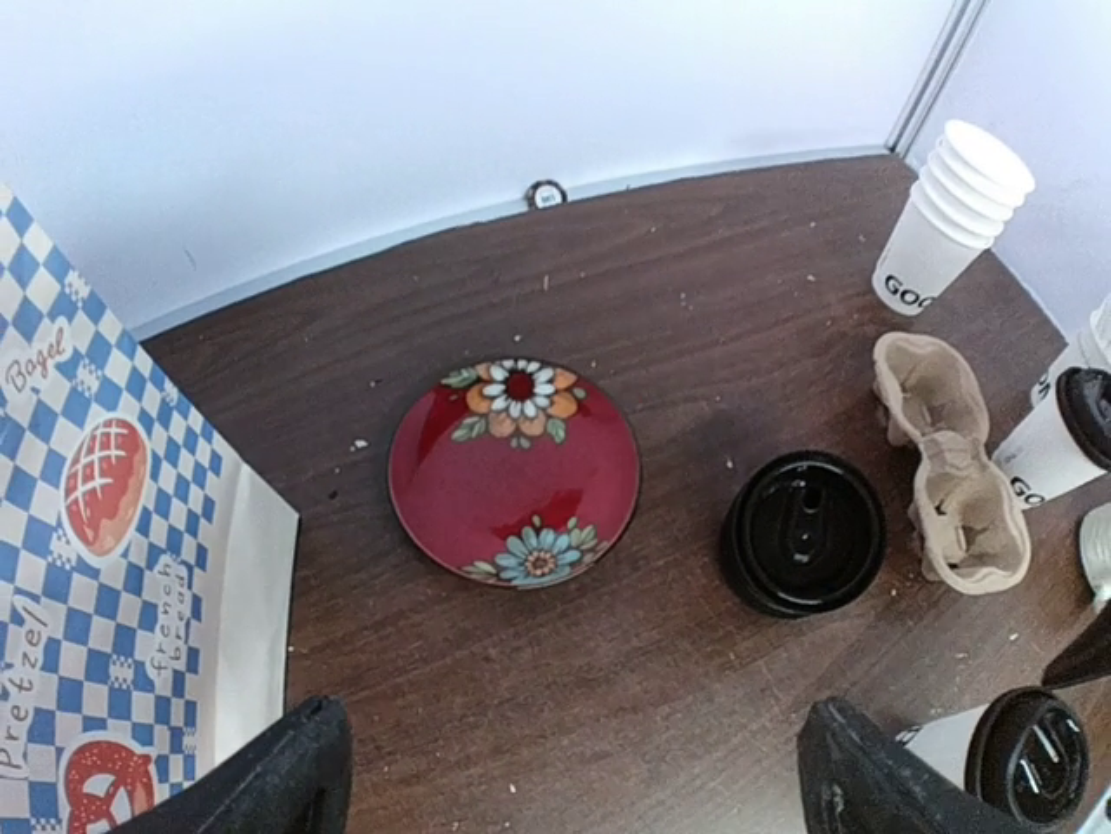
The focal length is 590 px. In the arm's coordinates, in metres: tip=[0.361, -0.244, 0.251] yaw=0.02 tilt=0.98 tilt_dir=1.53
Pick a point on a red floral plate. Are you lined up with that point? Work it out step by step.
Red floral plate: pixel (514, 464)
Spot straight below the gripper: (539, 752)
Offset right in the picture ≈ -0.020 m
Offset up in the picture ≈ 0.175 m
Picture right, in the arm's axes = (cos(yaw), sin(yaw)) = (cos(0.02), sin(0.02)) = (1.000, 0.020)
Picture up, in the arm's axes = (-sin(yaw), cos(yaw)) = (-0.020, 1.000)
Move = offset right × picture right + offset up × picture up = -0.020 × (1.000, 0.020) + 0.175 × (-0.020, 1.000) = (-0.024, 0.175) m
Goal = tip + move = (0.361, -0.244) + (-0.024, 0.175) = (0.337, -0.069) m
Distance to move = √((-0.024)² + 0.175²) = 0.177 m
Lined up (within 0.02 m)? 0.177 ≥ 0.02, so no
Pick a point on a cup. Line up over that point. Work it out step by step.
Cup: pixel (1059, 450)
Spot straight below the gripper: (539, 752)
Offset right in the picture ≈ 0.374 m
Offset up in the picture ≈ 0.162 m
Picture right, in the arm's axes = (cos(yaw), sin(yaw)) = (cos(0.02), sin(0.02)) = (1.000, 0.020)
Picture up, in the arm's axes = (-sin(yaw), cos(yaw)) = (-0.020, 1.000)
Move = offset right × picture right + offset up × picture up = 0.374 × (1.000, 0.020) + 0.162 × (-0.020, 1.000) = (0.371, 0.169) m
Goal = tip + move = (0.361, -0.244) + (0.371, 0.169) = (0.732, -0.075) m
Distance to move = √(0.371² + 0.169²) = 0.408 m
Lined up already (within 0.02 m)? 0.408 ≥ 0.02, so no
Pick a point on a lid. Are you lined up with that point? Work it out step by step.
Lid: pixel (1028, 747)
Spot straight below the gripper: (539, 752)
Offset right in the picture ≈ 0.225 m
Offset up in the picture ≈ -0.029 m
Picture right, in the arm's axes = (cos(yaw), sin(yaw)) = (cos(0.02), sin(0.02)) = (1.000, 0.020)
Picture up, in the arm's axes = (-sin(yaw), cos(yaw)) = (-0.020, 1.000)
Move = offset right × picture right + offset up × picture up = 0.225 × (1.000, 0.020) + (-0.029) × (-0.020, 1.000) = (0.226, -0.025) m
Goal = tip + move = (0.361, -0.244) + (0.226, -0.025) = (0.587, -0.269) m
Distance to move = √(0.226² + (-0.025)²) = 0.227 m
Lined up (within 0.02 m)? 0.227 ≥ 0.02, so no
